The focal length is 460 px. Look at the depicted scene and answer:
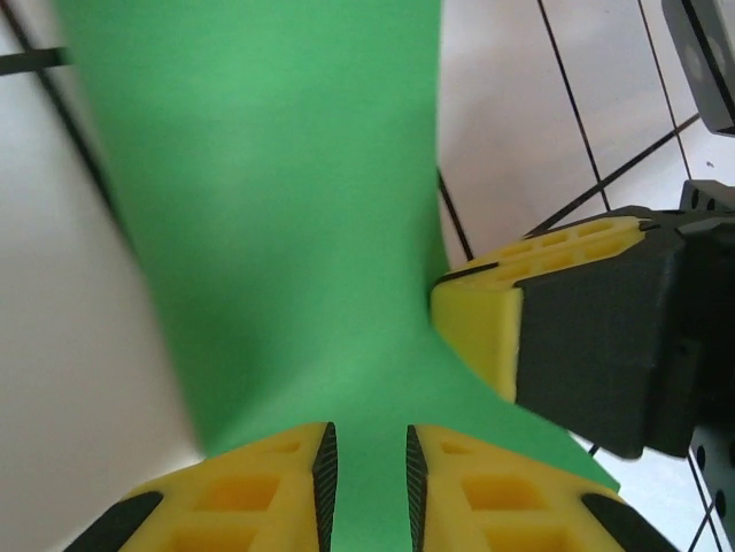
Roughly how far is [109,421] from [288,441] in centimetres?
4.8

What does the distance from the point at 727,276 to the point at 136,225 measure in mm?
139

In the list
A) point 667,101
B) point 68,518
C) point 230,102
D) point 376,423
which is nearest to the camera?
point 68,518

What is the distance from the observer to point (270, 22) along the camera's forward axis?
12.7 cm

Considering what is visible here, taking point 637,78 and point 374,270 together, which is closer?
point 374,270

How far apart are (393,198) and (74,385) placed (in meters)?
0.100

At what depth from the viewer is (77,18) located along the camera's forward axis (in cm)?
10.1

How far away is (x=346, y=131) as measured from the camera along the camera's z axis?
13.9cm

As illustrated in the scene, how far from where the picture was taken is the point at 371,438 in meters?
0.138

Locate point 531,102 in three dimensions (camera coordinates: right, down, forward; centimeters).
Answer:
(7.1, -7.6, 19.5)

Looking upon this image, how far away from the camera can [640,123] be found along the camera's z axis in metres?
0.248

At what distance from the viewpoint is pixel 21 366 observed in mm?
93

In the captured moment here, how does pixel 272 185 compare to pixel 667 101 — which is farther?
pixel 667 101

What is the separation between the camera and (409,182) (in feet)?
0.495

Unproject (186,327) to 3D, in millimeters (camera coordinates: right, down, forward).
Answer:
(-44, 12, 111)

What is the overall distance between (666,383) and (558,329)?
3.1 cm

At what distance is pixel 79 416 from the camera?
3.86 inches

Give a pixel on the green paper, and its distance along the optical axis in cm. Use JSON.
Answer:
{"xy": [287, 207], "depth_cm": 12.6}
